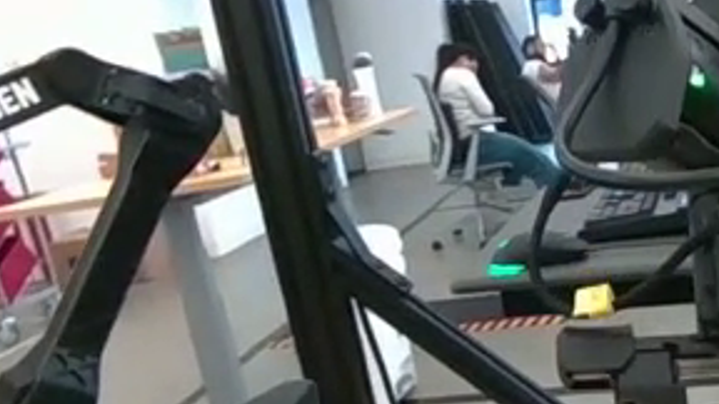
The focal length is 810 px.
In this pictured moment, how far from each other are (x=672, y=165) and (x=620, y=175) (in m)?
0.029

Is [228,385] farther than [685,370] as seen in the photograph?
Yes

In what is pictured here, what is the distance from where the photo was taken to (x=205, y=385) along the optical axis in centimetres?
248.8

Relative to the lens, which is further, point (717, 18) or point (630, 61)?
point (717, 18)

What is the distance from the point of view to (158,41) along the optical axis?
3.227 m

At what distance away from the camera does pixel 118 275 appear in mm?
673

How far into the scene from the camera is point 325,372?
552 mm

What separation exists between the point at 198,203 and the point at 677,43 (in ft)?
7.359

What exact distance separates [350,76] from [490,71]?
3.054 feet

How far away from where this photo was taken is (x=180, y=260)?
2.448m

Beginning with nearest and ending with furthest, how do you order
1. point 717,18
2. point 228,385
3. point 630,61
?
point 630,61, point 717,18, point 228,385

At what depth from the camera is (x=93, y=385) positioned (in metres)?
0.659

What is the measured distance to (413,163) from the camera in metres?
4.904

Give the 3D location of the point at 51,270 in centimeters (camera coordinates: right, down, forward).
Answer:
(-142.8, 34.0, 421.2)

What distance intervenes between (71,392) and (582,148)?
476 mm

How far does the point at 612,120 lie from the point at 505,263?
2.382 feet

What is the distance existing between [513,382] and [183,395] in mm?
2932

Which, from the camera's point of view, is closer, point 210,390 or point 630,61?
point 630,61

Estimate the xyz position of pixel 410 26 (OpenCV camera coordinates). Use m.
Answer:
(0.319, -1.017, 4.874)

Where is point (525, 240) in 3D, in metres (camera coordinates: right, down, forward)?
(0.217, 0.050, 1.044)

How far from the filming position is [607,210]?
3.574 feet

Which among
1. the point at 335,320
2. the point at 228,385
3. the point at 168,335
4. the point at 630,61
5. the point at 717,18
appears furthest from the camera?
the point at 168,335

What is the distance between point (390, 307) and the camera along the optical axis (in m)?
0.533
